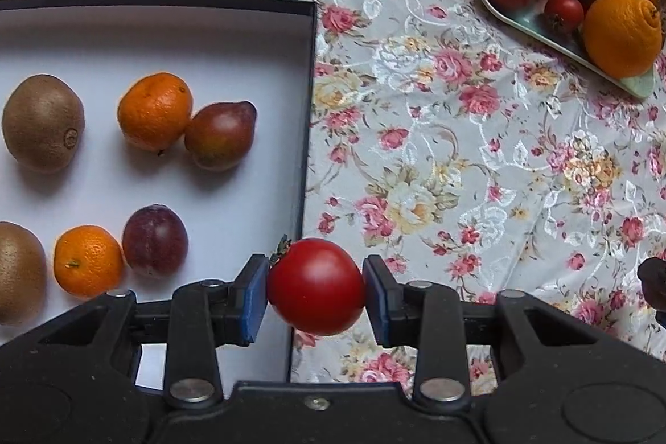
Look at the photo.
Input: Judging by true size rather than image size, which is smaller: the red tomato @ (316, 288) or the kiwi @ (44, 114)?
A. the kiwi B. the red tomato
Output: B
Input: Which side of the red tomato @ (316, 288) is the floral cloth @ (471, 157) on in the image, left or right?
A. right B. left
Output: A
Input: The floral cloth @ (471, 157): which way does the kiwi @ (44, 114) have to move to get there, right or left?
A. left B. right
Output: B
Input: If a person carried the floral cloth @ (471, 157) to the red tomato @ (316, 288), would they be moving it farther from the camera or closer to the camera?
A. farther B. closer
Output: B
Input: Starting at the kiwi @ (44, 114) in the picture, would you move down or up to reach the red tomato @ (316, 288)?
A. down B. up
Output: A
Input: With the red tomato @ (316, 288) as the fixed target, is the floral cloth @ (471, 157) moved down or up in the image?
A. down B. up
Output: A
